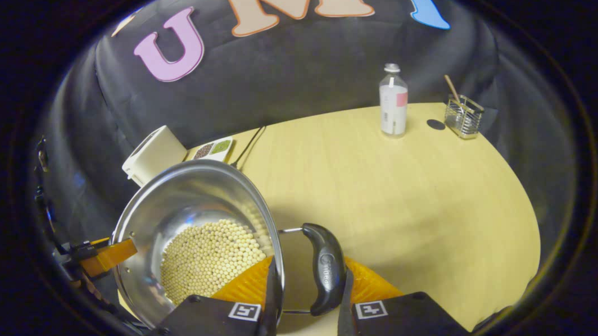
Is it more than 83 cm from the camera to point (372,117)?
no
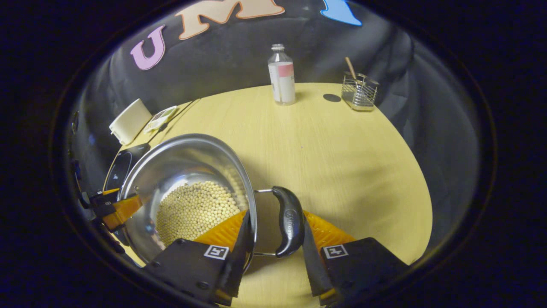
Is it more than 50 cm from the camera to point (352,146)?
no
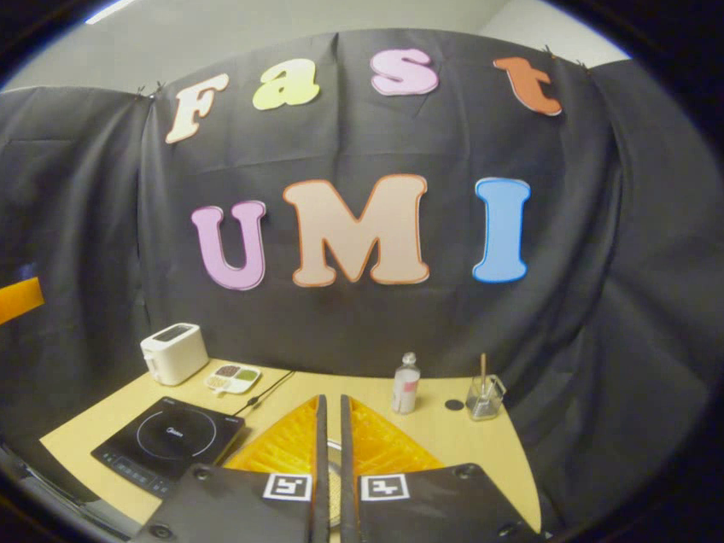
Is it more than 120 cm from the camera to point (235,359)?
no
